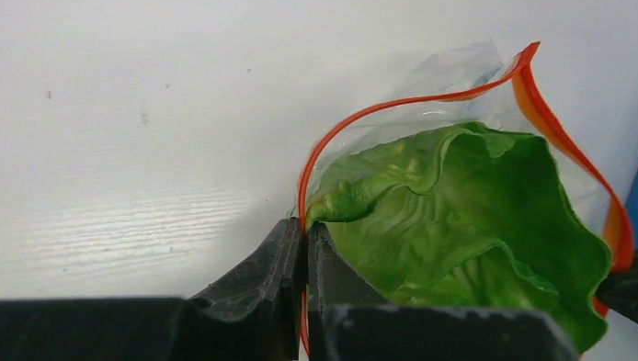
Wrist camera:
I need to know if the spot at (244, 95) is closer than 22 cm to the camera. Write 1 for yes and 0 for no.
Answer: 0
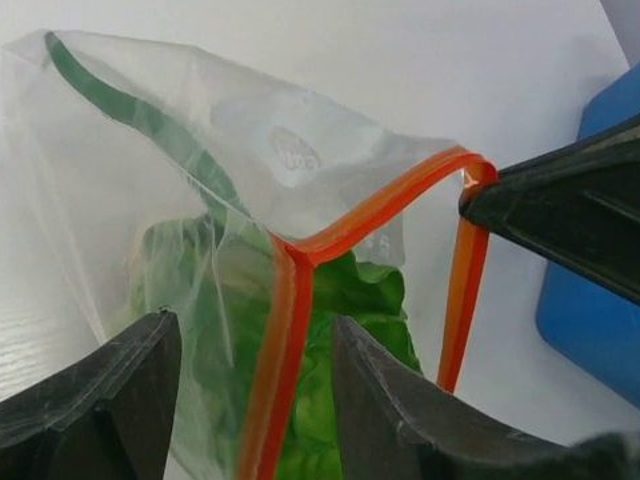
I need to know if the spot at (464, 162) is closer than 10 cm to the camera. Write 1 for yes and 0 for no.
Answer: 0
